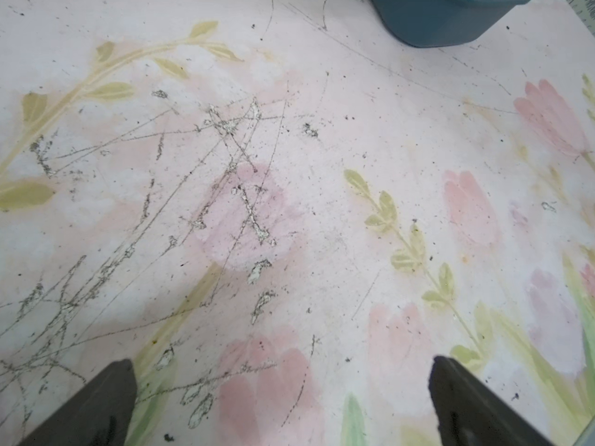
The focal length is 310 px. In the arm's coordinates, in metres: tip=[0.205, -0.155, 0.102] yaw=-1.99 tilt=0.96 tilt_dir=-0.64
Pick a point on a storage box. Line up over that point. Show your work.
Storage box: at (437, 0)
Spot straight below the gripper: (235, 373)
Error right in the image ≈ 0.146 m
Error up in the image ≈ 0.267 m
Image right, in the arm's axes = (cos(yaw), sin(yaw)) = (cos(-1.99), sin(-1.99)) = (-0.407, -0.913)
Image up, in the arm's axes = (-sin(yaw), cos(yaw)) = (0.913, -0.407)
Move = error right × image right + error up × image up = 0.146 × (-0.407, -0.913) + 0.267 × (0.913, -0.407) = (0.184, -0.242) m
Goal = tip + move = (0.205, -0.155) + (0.184, -0.242) = (0.389, -0.397) m
Length of the move = √(0.184² + (-0.242)²) = 0.304 m
Lined up already (within 0.02 m)? 0.304 ≥ 0.02, so no
